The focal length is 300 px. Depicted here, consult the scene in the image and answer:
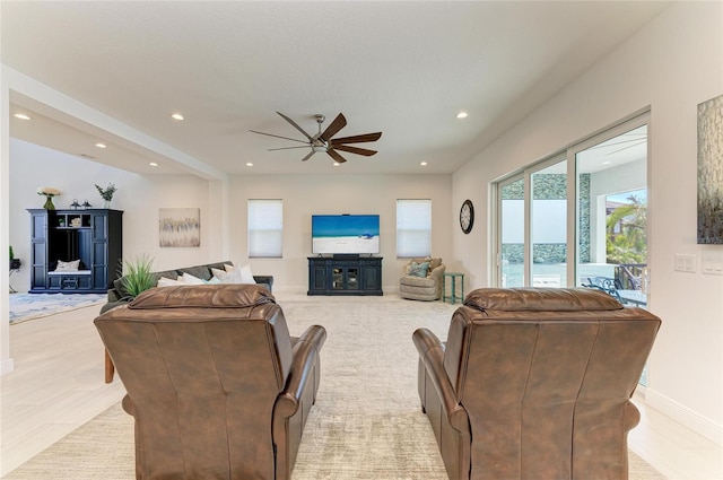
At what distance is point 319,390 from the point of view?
2354 mm

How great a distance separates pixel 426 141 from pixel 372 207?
97.6 inches

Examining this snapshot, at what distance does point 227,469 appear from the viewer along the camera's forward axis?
1.30 meters

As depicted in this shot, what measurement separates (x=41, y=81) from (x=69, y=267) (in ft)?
17.2

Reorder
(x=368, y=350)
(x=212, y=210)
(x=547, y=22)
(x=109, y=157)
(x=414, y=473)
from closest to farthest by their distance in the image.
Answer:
(x=414, y=473) < (x=547, y=22) < (x=368, y=350) < (x=109, y=157) < (x=212, y=210)

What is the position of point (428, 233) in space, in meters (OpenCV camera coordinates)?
(1.55, -0.16, 6.79)

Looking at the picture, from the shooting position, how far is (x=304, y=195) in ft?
22.3

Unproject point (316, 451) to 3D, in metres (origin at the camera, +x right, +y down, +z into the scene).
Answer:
(-0.25, 1.18, 1.65)

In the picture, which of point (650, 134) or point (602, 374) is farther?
point (650, 134)

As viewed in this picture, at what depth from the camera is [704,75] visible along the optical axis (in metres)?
1.75

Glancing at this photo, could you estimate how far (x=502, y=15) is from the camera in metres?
1.95

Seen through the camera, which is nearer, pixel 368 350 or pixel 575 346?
pixel 575 346

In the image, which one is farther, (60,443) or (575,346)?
(60,443)

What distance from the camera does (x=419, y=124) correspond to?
12.6 feet

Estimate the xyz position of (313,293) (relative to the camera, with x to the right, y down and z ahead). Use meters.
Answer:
(-1.04, 1.15, 6.38)

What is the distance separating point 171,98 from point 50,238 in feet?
19.4

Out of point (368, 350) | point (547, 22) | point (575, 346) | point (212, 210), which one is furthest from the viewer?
point (212, 210)

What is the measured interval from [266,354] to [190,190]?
22.5 feet

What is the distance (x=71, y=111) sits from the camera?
3191 mm

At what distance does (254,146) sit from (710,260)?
5.06 m

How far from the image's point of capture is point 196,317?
3.61 ft

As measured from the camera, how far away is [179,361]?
3.85 feet

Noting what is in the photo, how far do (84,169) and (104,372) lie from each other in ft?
21.1
